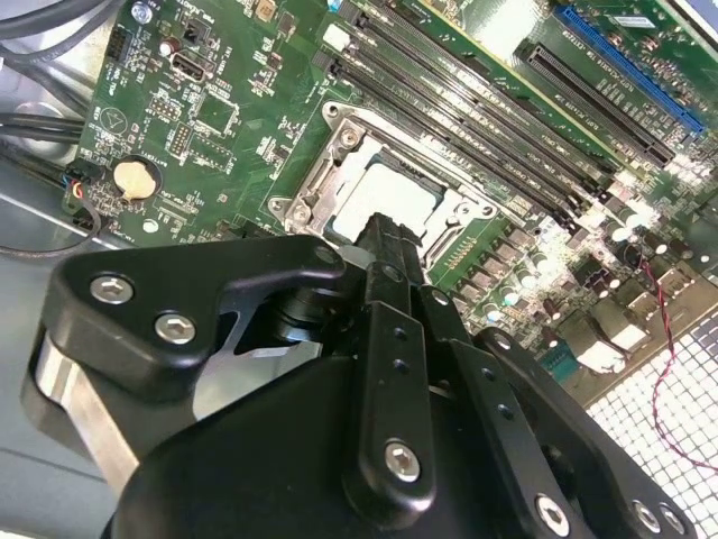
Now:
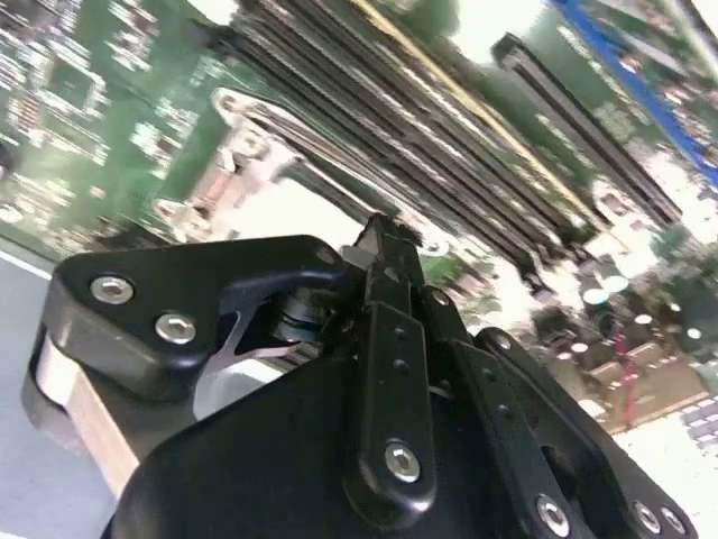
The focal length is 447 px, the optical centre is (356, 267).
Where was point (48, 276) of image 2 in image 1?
hidden
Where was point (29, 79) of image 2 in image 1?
[184, 112]
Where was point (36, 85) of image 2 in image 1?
[189, 117]
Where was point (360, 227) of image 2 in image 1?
[431, 198]
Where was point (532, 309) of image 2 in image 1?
[568, 259]
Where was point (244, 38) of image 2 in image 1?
[346, 63]
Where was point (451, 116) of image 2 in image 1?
[493, 103]
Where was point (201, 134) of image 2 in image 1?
[308, 139]
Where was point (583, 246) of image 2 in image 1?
[604, 190]
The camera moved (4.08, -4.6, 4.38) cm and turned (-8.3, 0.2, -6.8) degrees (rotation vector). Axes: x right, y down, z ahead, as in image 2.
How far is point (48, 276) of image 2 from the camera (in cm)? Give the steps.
Match in image 1: hidden, so can't triangulate
Estimated depth ~ 19.9 cm
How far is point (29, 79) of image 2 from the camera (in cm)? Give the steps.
Match in image 1: (184, 112)
Lens distortion: small
Without the rotation = (184, 112) rotated by (8.3, -0.2, 6.8) degrees = (195, 14)
Disparity in x = 195 - 29 = 166 px
Pixels from centre = 195 - 356 = -161 px
Depth = (focal length * move right - pixels from centre * move ahead) / disparity = (447 * 4.08 - (-161) * 4.38) / 166 = (1823.76 - (-705.18)) / 166 = 2528.94 / 166 = 15.2 cm
